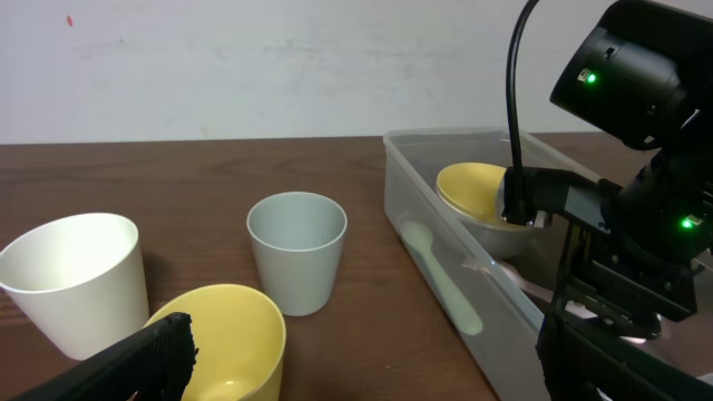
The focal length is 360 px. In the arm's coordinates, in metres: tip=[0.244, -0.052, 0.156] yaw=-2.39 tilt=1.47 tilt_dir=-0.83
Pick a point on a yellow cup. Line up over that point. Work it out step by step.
Yellow cup: pixel (238, 332)
Spot straight below the gripper: below the picture
Error right in the picture ≈ -0.064 m
Error up in the picture ≈ 0.090 m
Picture right, in the arm's axes = (cos(yaw), sin(yaw)) = (cos(-2.39), sin(-2.39)) = (-0.731, -0.683)
Picture up, in the arm's axes = (-sin(yaw), cos(yaw)) = (0.683, -0.731)
Move = error right × picture right + error up × picture up = -0.064 × (-0.731, -0.683) + 0.090 × (0.683, -0.731) = (0.108, -0.022) m
Target = tip + move = (0.244, -0.052) + (0.108, -0.022) = (0.352, -0.074) m
Distance to move = √(0.108² + (-0.022)²) = 0.110 m
Already lined up (within 0.02 m)? 0.110 ≥ 0.02, so no
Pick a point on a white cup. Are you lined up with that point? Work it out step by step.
White cup: pixel (87, 306)
Spot straight below the gripper: below the picture
Error right in the picture ≈ -0.158 m
Error up in the picture ≈ 0.092 m
Picture right, in the arm's axes = (cos(yaw), sin(yaw)) = (cos(-2.39), sin(-2.39)) = (-0.731, -0.683)
Picture up, in the arm's axes = (-sin(yaw), cos(yaw)) = (0.683, -0.731)
Move = error right × picture right + error up × picture up = -0.158 × (-0.731, -0.683) + 0.092 × (0.683, -0.731) = (0.178, 0.041) m
Target = tip + move = (0.244, -0.052) + (0.178, 0.041) = (0.422, -0.011) m
Distance to move = √(0.178² + 0.041²) = 0.183 m
Lined up (within 0.02 m)? 0.183 ≥ 0.02, so no
